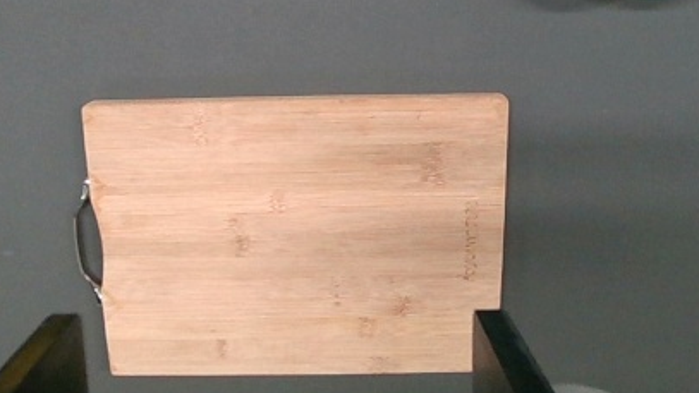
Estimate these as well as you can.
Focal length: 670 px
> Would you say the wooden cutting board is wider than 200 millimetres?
Yes.
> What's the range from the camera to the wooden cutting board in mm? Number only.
537
